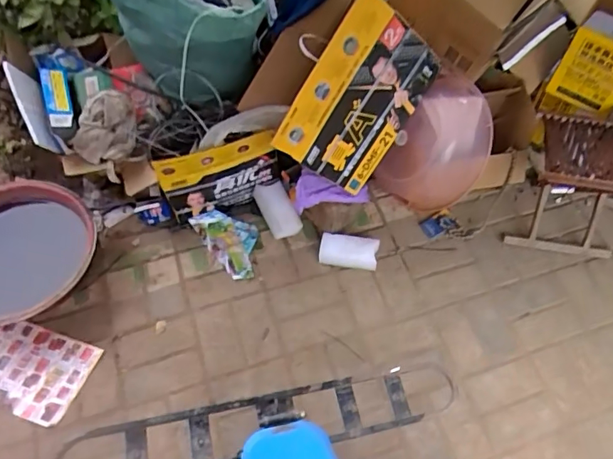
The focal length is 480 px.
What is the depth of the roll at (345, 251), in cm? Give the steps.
Edges: (319, 247), (376, 255)
Actual size ≈ 16.0 cm
Size in the image = sqrt((376 - 319)^2 + (255 - 247)^2) = 58 px
Distance = focal length * actual size / size in the image = 480 * 16.0 / 58 = 132.4 cm
